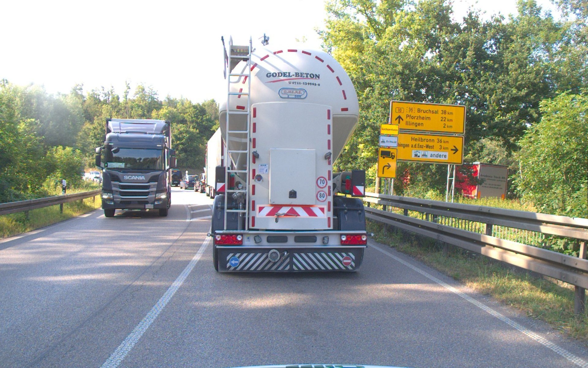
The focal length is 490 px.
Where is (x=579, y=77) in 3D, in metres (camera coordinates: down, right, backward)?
(-6.42, 18.28, -32.20)

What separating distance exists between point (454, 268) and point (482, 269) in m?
0.54

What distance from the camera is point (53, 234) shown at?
13.7m

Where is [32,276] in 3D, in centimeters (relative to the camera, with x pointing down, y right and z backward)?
(143, -419, -778)

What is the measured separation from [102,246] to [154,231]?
3.06 m

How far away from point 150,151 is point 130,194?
2582mm

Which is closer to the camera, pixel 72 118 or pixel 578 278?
pixel 578 278

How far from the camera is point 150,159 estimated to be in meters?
21.2

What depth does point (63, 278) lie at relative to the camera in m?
7.58

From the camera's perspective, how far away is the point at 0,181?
57.7 ft

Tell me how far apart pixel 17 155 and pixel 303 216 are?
15.0 m

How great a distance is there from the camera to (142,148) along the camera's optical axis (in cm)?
1938

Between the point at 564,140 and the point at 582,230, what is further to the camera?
the point at 564,140

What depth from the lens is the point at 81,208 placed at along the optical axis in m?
22.2

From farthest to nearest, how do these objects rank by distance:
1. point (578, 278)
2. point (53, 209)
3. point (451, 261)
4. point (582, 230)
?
point (53, 209) > point (451, 261) > point (582, 230) > point (578, 278)

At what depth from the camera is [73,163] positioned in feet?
117

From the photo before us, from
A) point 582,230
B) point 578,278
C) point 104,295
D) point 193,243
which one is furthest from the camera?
point 193,243

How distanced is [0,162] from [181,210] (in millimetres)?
8028

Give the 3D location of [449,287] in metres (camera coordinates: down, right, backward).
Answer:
(1.51, 2.25, -7.37)

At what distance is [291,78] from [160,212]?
15.8m

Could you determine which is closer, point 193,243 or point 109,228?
point 193,243

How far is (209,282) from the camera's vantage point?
7.59 metres

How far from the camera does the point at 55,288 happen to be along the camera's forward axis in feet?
22.6
